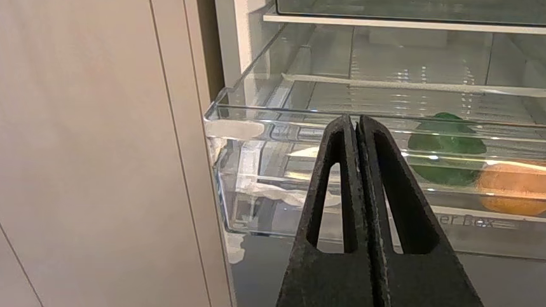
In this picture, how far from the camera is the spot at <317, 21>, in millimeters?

552

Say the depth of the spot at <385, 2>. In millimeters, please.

524

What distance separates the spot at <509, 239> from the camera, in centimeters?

38.7

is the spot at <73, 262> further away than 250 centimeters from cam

No

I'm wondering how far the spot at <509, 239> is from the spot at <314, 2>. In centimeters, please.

37.6

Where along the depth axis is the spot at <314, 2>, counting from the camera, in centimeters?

54.8

